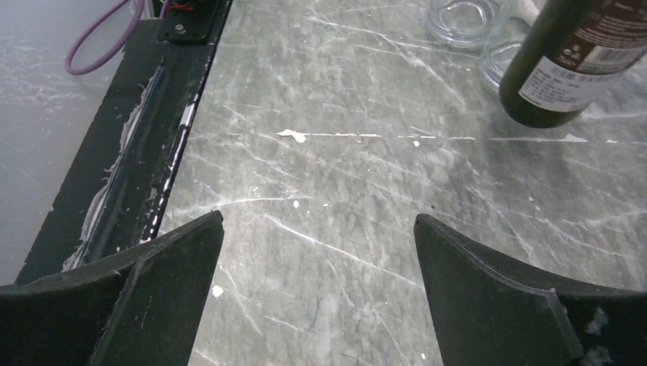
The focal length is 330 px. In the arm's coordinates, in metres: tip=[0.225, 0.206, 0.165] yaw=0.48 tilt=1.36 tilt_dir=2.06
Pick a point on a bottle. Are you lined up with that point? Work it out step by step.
Bottle: pixel (585, 43)
Spot straight below the gripper: (332, 288)
Offset right in the image ≈ 0.178 m
Offset up in the image ≈ 0.133 m
Image right, in the arm's axes = (cos(yaw), sin(yaw)) = (cos(0.48), sin(0.48)) = (0.887, 0.462)
Image up, in the arm's axes = (-sin(yaw), cos(yaw)) = (-0.462, 0.887)
Move = offset right × image right + offset up × image up = 0.178 × (0.887, 0.462) + 0.133 × (-0.462, 0.887) = (0.096, 0.200) m
New position = tip + move = (0.225, 0.206) + (0.096, 0.200) = (0.321, 0.406) m
Length of the move = √(0.096² + 0.200²) = 0.222 m
Lined up (within 0.02 m)? 0.222 ≥ 0.02, so no
